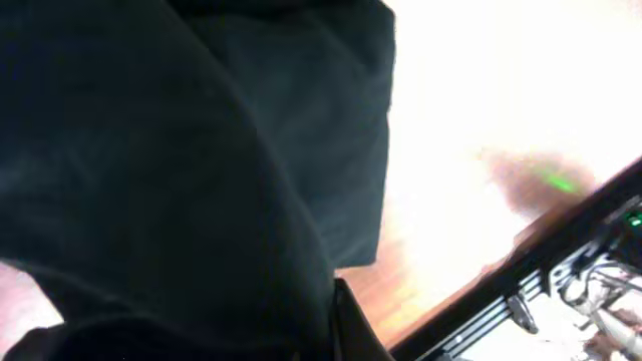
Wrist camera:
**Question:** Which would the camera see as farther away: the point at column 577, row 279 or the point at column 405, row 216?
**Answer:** point at column 577, row 279

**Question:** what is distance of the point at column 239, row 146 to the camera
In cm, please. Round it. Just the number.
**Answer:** 13

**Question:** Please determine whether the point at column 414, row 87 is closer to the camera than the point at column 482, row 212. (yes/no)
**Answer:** Yes.

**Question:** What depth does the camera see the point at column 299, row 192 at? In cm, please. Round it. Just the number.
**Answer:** 18

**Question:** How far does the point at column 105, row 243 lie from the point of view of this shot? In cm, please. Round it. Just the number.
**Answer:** 14

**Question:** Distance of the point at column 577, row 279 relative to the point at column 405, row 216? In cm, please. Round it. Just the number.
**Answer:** 28

